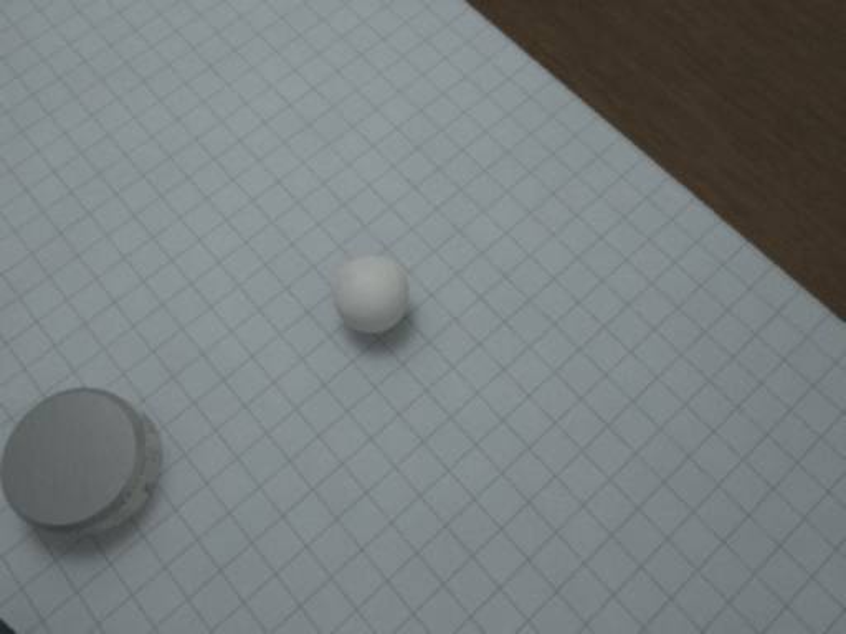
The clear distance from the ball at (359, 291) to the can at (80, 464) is 13.5 cm.
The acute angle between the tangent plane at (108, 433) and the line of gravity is 90°.
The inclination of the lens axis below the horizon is 70°.
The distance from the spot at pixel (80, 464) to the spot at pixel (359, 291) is 19.2 cm.
